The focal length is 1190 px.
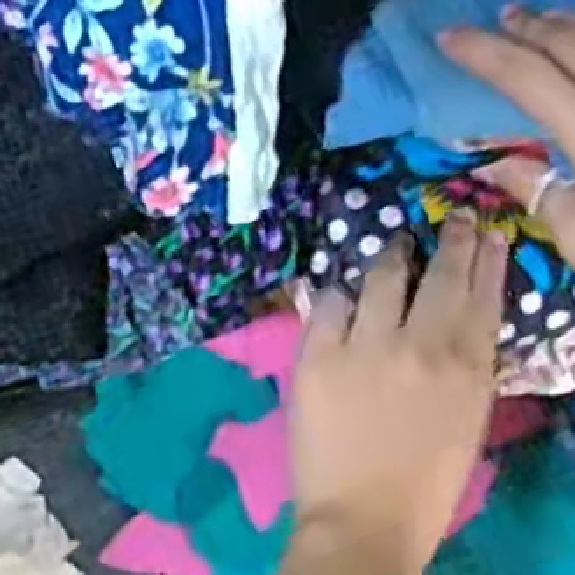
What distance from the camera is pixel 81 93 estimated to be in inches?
13.06

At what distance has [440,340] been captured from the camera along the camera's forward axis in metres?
0.46

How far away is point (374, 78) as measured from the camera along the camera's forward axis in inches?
16.69

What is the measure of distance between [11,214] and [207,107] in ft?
0.58

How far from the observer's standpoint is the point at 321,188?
1.769ft

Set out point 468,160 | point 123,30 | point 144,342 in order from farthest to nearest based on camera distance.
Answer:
point 144,342, point 468,160, point 123,30

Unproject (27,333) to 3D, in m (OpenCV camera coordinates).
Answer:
(-0.110, 0.020, 0.500)

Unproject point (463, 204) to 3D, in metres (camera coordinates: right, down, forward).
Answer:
(0.073, -0.035, 0.509)

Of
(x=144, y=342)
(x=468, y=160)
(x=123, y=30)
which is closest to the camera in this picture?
(x=123, y=30)

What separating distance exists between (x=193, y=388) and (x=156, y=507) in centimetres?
8.9

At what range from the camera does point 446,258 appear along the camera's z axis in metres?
0.48

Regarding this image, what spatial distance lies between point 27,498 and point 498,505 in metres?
0.31

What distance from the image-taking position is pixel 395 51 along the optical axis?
43.0 centimetres

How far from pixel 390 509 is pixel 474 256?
0.12m

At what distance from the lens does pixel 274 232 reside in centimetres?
52.0

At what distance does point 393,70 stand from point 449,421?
127mm

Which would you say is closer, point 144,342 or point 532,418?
point 144,342

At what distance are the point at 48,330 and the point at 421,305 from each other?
0.16 m

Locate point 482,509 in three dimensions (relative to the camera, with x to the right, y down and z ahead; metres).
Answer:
(0.129, 0.148, 0.826)

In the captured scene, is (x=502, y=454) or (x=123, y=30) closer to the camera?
(x=123, y=30)

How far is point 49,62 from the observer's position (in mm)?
327

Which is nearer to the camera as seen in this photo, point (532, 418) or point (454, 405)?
point (454, 405)

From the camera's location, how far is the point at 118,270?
1.671 feet
